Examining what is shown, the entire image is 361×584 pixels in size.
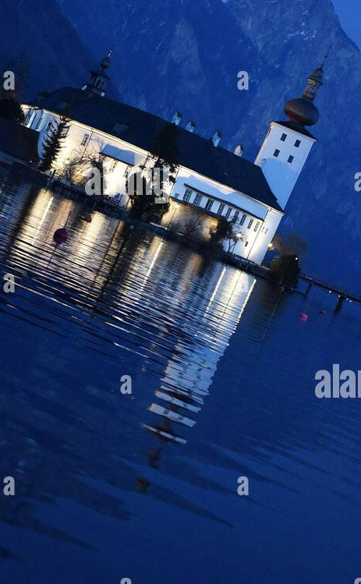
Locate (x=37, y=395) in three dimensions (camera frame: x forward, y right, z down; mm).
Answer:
(18935, -2700, 1959)

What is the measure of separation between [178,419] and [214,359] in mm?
12176

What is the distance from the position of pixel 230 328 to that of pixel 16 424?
31978 millimetres

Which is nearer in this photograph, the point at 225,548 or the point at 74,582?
the point at 74,582

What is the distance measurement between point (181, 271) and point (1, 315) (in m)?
50.1

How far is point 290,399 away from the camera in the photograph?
110 ft

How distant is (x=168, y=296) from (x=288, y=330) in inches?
722

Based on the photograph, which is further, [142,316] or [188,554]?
[142,316]

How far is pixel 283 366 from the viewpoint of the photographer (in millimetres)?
42570

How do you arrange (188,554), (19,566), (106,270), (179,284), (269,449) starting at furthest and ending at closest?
(179,284) > (106,270) > (269,449) > (188,554) > (19,566)

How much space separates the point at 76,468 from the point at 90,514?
1.67 metres

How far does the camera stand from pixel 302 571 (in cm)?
1627

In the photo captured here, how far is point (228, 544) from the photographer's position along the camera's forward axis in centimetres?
1573

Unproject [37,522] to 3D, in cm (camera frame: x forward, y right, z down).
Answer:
(1301, -184, 296)

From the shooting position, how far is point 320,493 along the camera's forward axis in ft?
72.7

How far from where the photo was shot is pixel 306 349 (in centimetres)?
5665

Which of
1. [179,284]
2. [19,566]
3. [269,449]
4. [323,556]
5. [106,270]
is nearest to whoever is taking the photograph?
[19,566]

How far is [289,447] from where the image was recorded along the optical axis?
2521 centimetres

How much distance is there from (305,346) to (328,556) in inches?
1620

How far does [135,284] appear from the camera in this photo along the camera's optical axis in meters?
48.3

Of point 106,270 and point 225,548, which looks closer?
point 225,548

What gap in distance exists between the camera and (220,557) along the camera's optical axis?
1502cm

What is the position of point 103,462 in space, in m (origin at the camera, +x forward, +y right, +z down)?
(16.56, -1.27, 2.79)
